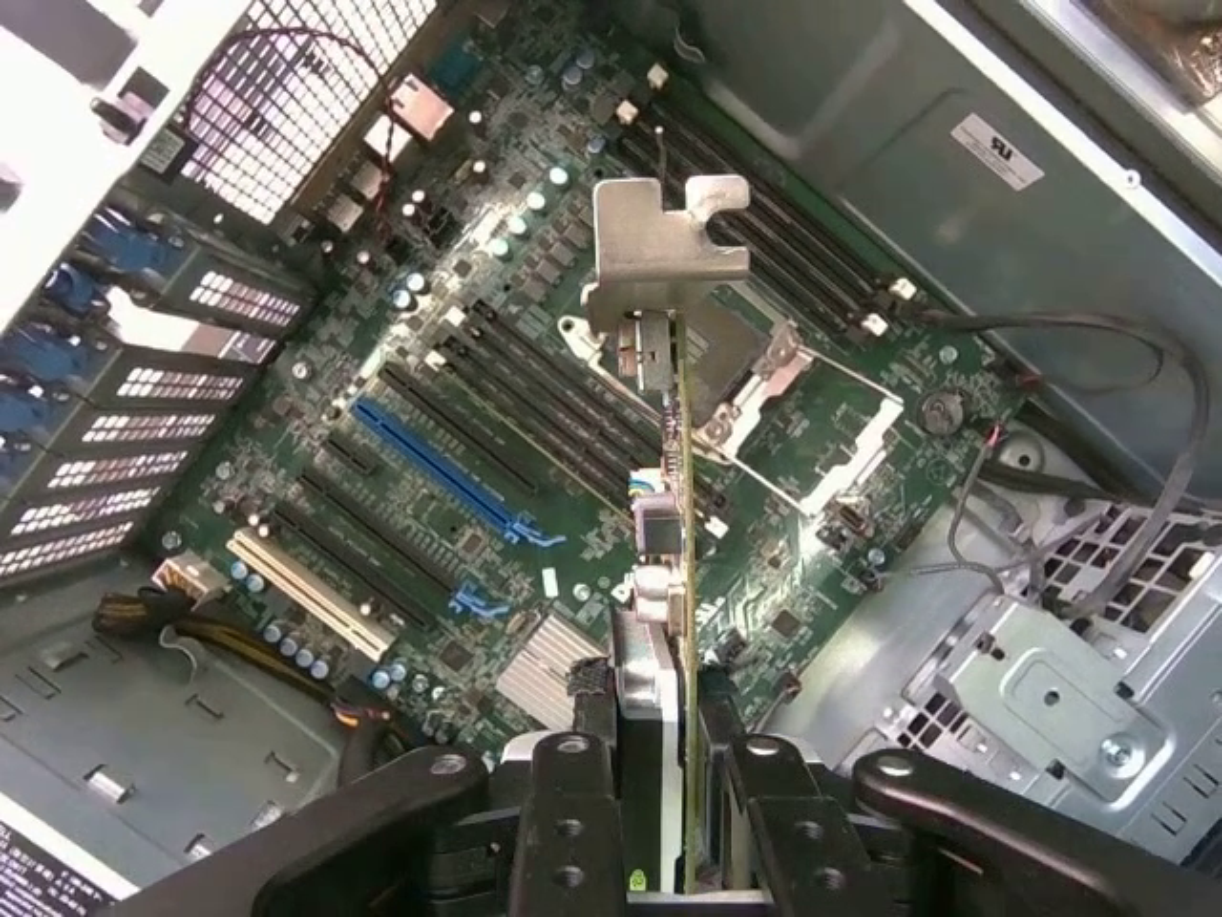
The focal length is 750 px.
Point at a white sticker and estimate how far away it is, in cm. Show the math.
Location: (986, 144)
Edge pixels: (962, 123), (1030, 182)
Apparent span = sqrt((1030 - 962)^2 + (182 - 123)^2) = 90 px
Real span ≈ 2.9 cm
Depth = focal length * real span / apparent span = 750 * 2.9 / 90 = 24.2 cm
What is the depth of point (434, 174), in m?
0.34
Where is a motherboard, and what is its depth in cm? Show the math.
Location: (409, 514)
Edge pixels: (324, 239), (825, 640)
Apparent span = sqrt((825 - 324)^2 + (640 - 239)^2) = 642 px
Real span ≈ 29.5 cm
Depth = focal length * real span / apparent span = 750 * 29.5 / 642 = 34.5 cm
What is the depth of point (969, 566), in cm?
31.6
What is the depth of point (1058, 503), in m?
0.38
